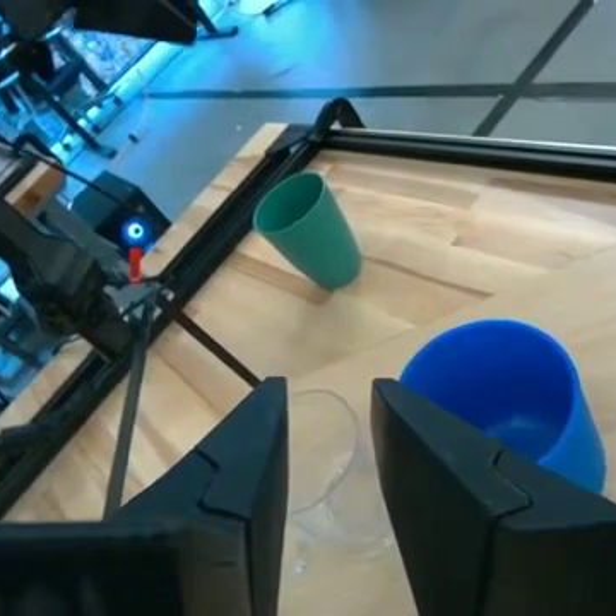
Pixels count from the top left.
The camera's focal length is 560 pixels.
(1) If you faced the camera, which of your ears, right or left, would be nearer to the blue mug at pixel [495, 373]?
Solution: left
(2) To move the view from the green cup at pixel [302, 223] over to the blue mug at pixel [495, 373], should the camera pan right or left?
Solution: right
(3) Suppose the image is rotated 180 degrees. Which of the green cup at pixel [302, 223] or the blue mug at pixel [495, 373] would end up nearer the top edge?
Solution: the blue mug
